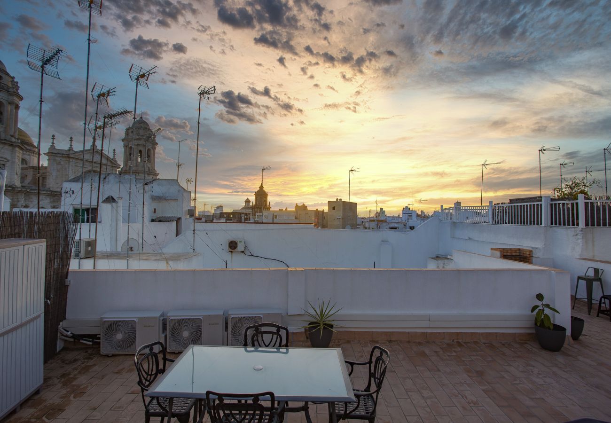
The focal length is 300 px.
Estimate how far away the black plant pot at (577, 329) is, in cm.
470.7
